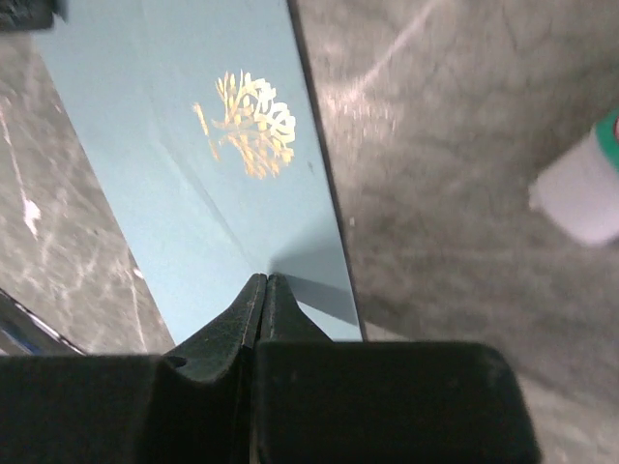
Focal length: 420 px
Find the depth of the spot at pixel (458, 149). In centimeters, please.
10.1 centimeters
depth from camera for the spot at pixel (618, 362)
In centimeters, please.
11.0 centimeters
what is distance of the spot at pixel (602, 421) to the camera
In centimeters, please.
12.2 centimeters
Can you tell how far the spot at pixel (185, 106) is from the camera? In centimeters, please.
13.1 centimeters
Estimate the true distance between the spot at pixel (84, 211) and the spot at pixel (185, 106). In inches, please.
3.9 inches
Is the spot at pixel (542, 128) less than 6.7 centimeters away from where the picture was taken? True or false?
false
